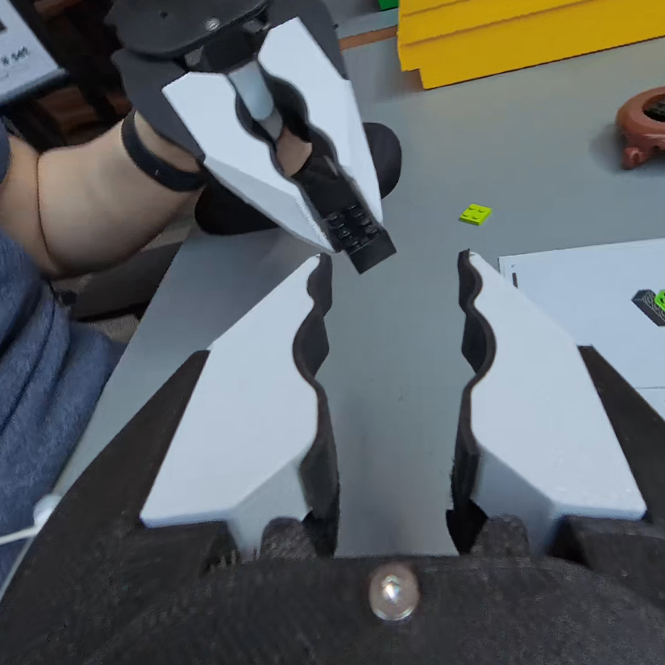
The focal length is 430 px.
1. Can you tell how far pixel [540, 456] is from the camera?
6.7cm
2. how far away is pixel [108, 169] from the camera in this shot
34.7cm
3. At what distance from the camera does pixel [99, 284] appear?
54.6cm
4. I'd like the distance from the camera to pixel [279, 268].
32.0cm
5. What is the depth value of pixel [148, 586]?
6.2cm
6. From this vantage point, how far off is pixel [564, 540]?
6.0cm
